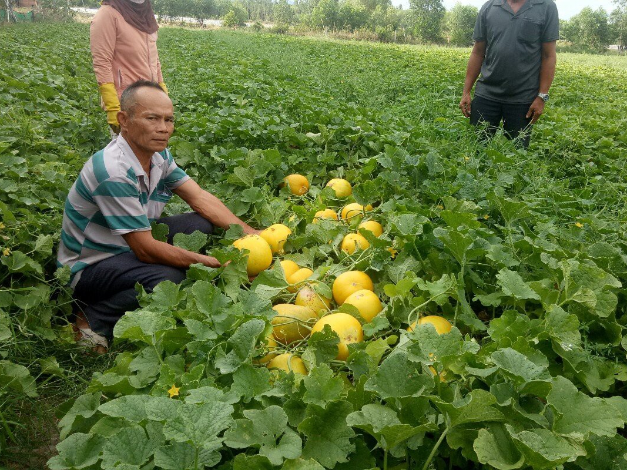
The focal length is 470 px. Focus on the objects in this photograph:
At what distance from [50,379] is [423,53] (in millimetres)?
21919

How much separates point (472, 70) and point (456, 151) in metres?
1.20

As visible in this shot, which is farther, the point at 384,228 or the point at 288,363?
the point at 384,228

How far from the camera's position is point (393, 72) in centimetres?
1274

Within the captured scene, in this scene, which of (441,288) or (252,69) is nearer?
(441,288)

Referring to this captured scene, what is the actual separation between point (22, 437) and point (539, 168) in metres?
3.95

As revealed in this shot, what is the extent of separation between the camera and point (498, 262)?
6.63ft

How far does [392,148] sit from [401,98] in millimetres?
5172

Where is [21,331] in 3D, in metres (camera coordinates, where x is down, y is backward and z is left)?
(0.47, -2.35, 1.43)

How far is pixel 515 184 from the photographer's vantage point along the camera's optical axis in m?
3.32

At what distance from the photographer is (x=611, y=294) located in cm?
174

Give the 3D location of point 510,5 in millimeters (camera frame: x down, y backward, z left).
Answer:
(-2055, -4142, -1769)

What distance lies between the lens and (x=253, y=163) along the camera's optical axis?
12.1 feet

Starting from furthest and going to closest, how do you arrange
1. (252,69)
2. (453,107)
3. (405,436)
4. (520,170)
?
(252,69)
(453,107)
(520,170)
(405,436)

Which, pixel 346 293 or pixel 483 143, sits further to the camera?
pixel 483 143

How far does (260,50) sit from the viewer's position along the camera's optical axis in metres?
17.9

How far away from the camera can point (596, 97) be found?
33.2 feet

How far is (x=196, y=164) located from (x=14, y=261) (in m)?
1.99

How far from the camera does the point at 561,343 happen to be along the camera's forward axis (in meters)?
1.56

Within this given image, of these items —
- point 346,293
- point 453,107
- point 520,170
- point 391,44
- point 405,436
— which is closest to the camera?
point 405,436

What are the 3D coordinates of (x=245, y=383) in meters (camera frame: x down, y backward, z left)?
(0.48, -1.53, 0.22)

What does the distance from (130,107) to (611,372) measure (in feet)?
8.62

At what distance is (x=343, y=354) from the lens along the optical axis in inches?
74.5
